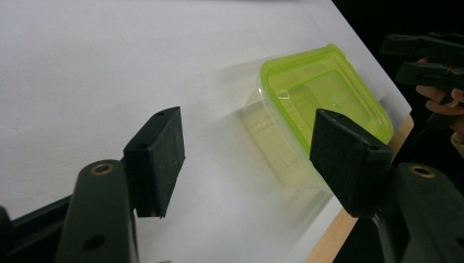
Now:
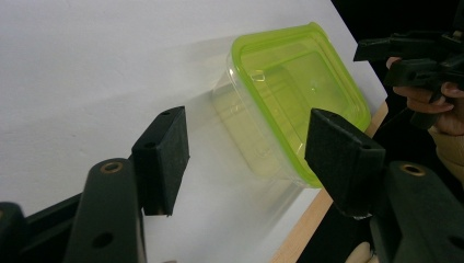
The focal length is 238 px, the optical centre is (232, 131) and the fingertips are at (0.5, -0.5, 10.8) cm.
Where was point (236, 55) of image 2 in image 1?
[264, 76]
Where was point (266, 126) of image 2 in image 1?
[294, 138]
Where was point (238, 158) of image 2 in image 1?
[266, 169]
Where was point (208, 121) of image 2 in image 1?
[238, 136]
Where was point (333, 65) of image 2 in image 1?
[352, 81]
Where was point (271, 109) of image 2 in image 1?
[297, 124]
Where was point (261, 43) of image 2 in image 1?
[285, 65]
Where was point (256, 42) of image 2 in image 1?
[281, 64]
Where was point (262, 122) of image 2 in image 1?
[289, 134]
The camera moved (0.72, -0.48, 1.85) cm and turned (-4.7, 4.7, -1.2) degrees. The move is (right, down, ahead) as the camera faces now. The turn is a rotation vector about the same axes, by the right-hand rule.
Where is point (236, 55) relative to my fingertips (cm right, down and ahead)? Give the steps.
In image 1: (264, 76)
Lens distortion: small
With the camera's turn undone = (264, 76) rotated by (4.7, -4.7, 1.2) degrees = (246, 56)
Shift in x = 246 - 236 = 10 px
Pixels from centre = 246 - 232 = 14 px
Depth = (focal length × move right - pixels from centre × move ahead) / shift = (238 × 0.72 - 14 × 1.85) / 10 = (171.36 - 25.9) / 10 = 145.46 / 10 = 14.5 cm
Right of the camera = (x - centre x) × depth / focal length = (236 - 232) × 14.5 / 238 = 0.2 cm
Down from the camera = (y - centre y) × depth / focal length = (55 - 131) × 14.5 / 238 = -4.6 cm
From the fingertips = (right, down, depth) - fingertips = (0.2, -4.6, 14.5) - (0.5, -0.5, 10.8) = (-0.3, -4.1, 3.7) cm
Would the fingertips close on that exact spot? no
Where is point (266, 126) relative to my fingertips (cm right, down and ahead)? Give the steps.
In image 1: (294, 138)
Lens distortion: small
With the camera's turn undone = (294, 138) rotated by (4.7, -4.7, 1.2) degrees = (274, 120)
Shift in x = 274 - 266 = 8 px, too small to triangulate
Depth by eye ≈ 14.0 cm
Right of the camera = (x - centre x) × depth / focal length = (266 - 232) × 14.0 / 238 = 2.0 cm
Down from the camera = (y - centre y) × depth / focal length = (126 - 131) × 14.0 / 238 = -0.3 cm
From the fingertips = (right, down, depth) - fingertips = (2.0, -0.3, 14.0) - (0.5, -0.5, 10.8) = (1.5, 0.2, 3.2) cm
Would the fingertips close on that exact spot? no
